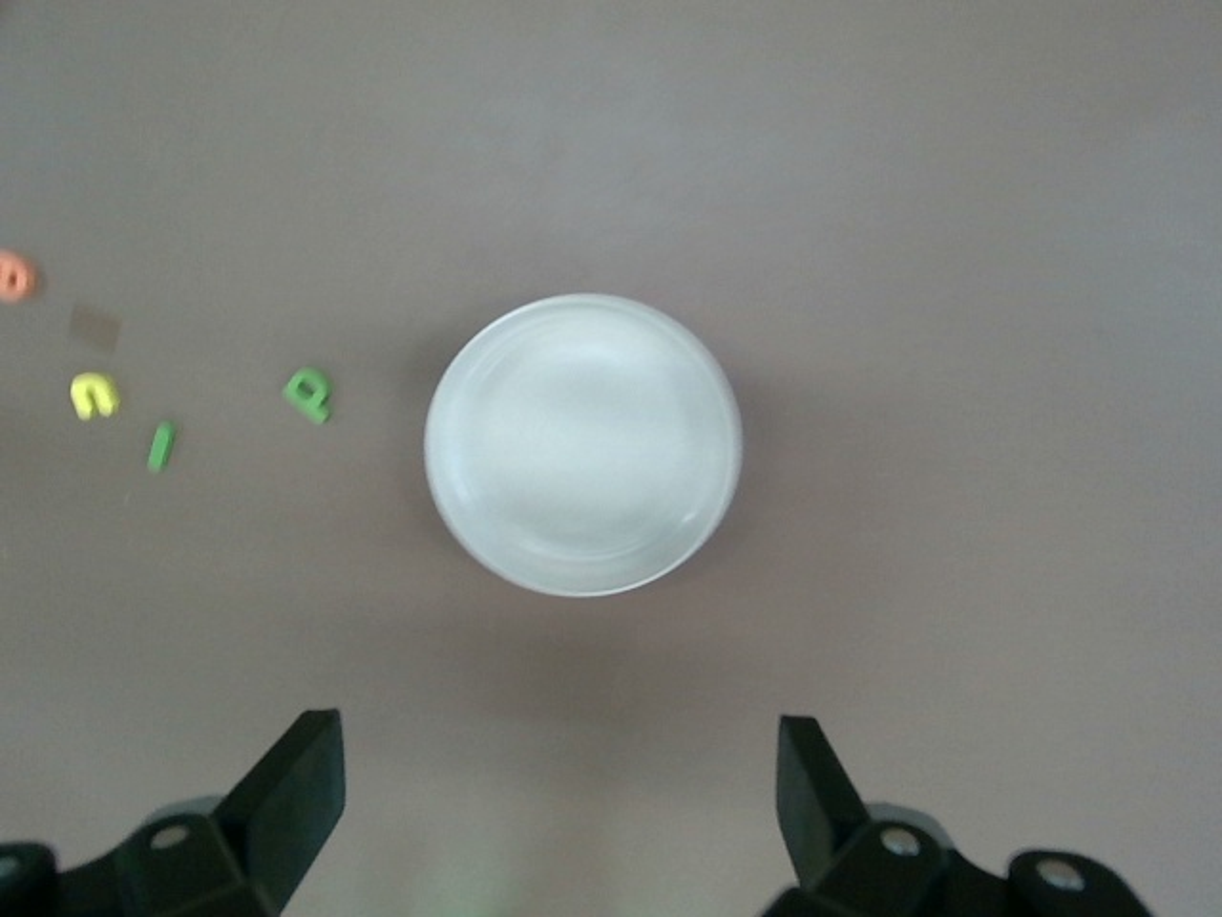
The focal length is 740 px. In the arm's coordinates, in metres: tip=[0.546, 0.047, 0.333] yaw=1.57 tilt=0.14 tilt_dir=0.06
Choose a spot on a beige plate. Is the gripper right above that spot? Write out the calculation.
Beige plate: pixel (583, 442)
Where the gripper would land: (589, 421)
Gap right in the image ≈ -0.004 m
Gap up in the image ≈ -0.014 m
Image right, in the arm's axes = (cos(yaw), sin(yaw)) = (cos(1.57), sin(1.57)) = (0.001, 1.000)
Image up, in the arm's axes = (-sin(yaw), cos(yaw)) = (-1.000, 0.001)
Move = gap right × image right + gap up × image up = -0.004 × (0.001, 1.000) + (-0.014) × (-1.000, 0.001) = (0.014, -0.004) m
Target = tip + move = (0.546, 0.047) + (0.014, -0.004) = (0.560, 0.043) m
Distance to move = √(0.014² + (-0.004)²) = 0.015 m
Lined up (within 0.02 m)? 0.015 < 0.02, so yes
